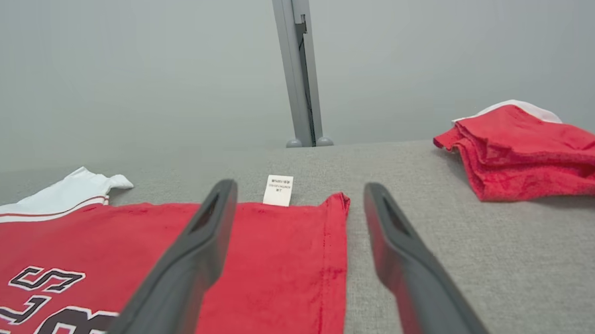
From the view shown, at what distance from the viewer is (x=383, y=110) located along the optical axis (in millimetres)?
705

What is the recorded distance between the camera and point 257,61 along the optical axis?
27.36 inches

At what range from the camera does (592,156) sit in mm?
256

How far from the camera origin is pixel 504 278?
0.712 ft

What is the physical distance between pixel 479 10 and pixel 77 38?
841 millimetres

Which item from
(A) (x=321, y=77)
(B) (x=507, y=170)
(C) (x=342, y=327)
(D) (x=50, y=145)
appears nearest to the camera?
(C) (x=342, y=327)

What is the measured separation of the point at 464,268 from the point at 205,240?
211mm

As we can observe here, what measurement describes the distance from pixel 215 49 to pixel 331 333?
64.1 centimetres

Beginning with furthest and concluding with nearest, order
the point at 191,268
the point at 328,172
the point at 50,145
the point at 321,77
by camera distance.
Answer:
the point at 50,145 > the point at 321,77 > the point at 328,172 > the point at 191,268

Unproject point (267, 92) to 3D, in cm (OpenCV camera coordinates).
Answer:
(-6.7, -16.8, 72.6)

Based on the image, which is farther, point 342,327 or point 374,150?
point 374,150

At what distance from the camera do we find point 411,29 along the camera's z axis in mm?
614

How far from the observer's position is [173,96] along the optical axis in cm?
77.0

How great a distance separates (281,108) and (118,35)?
1.276ft

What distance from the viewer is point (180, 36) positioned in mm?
694

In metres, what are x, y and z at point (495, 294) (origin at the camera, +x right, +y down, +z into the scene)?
(0.131, 0.084, 0.207)

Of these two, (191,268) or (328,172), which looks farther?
(328,172)

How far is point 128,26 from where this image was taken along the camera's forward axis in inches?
27.61

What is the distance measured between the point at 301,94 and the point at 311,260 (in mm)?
526

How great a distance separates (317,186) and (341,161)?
0.07 metres

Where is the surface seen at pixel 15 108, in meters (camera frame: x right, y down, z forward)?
(-0.760, -0.158, 0.867)

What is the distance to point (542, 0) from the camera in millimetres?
552

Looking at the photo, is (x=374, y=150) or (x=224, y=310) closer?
(x=224, y=310)
